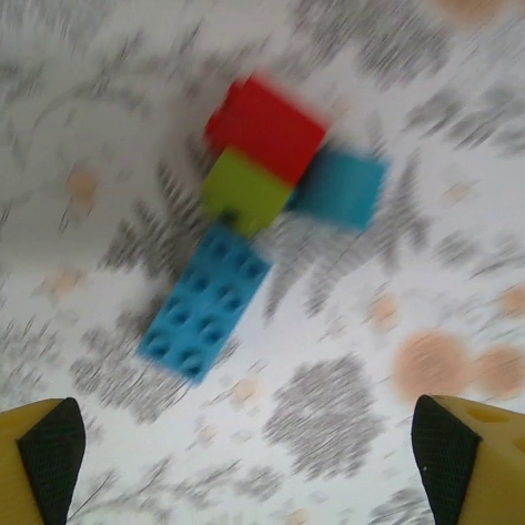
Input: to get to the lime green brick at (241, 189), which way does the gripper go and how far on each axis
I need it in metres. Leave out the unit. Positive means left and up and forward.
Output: [0.001, 0.022, 0.097]
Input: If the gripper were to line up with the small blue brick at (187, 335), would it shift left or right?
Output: left
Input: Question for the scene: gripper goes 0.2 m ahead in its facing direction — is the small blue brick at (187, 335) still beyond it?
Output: No
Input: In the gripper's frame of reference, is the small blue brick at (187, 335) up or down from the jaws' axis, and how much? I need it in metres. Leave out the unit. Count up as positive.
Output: -0.037
